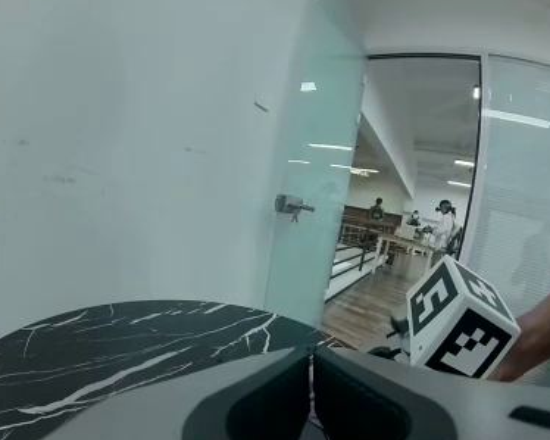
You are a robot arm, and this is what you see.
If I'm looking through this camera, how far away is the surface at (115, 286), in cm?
59.1 cm.
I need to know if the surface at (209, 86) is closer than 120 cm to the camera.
Yep.
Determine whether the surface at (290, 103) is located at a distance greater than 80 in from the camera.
Nope.
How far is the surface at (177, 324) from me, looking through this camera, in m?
About 0.454 m from the camera.
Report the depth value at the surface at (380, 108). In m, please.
I'd estimate 2.005 m.
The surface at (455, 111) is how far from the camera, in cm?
158.4 cm.
